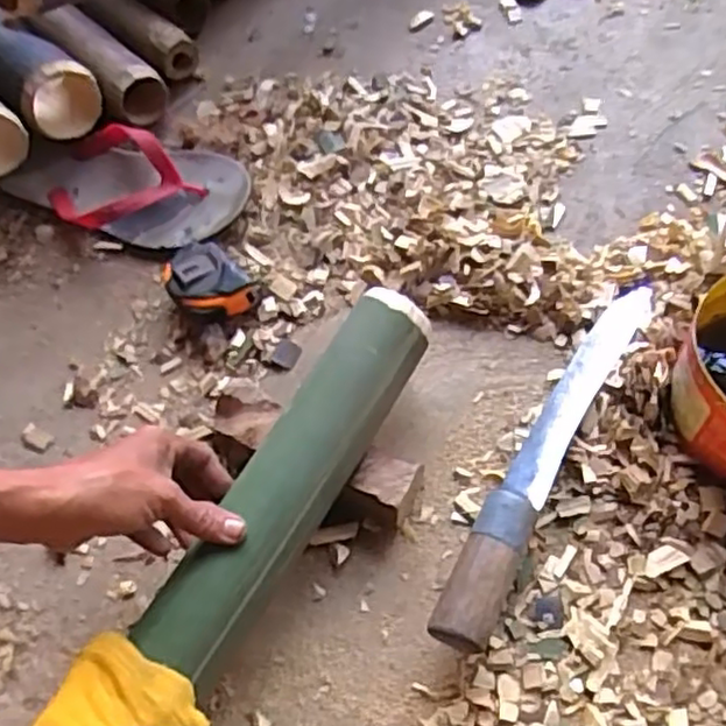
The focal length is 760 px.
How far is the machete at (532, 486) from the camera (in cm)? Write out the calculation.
Endpoints: (629, 290), (450, 646)
True span ≈ 30.1 cm
Span in the image = √((629 - 450)² + (646 - 290)²) = 398 px
Distance from the camera = focal length × true span / span in the image = 760 × 30.1 / 398 = 57.5 cm
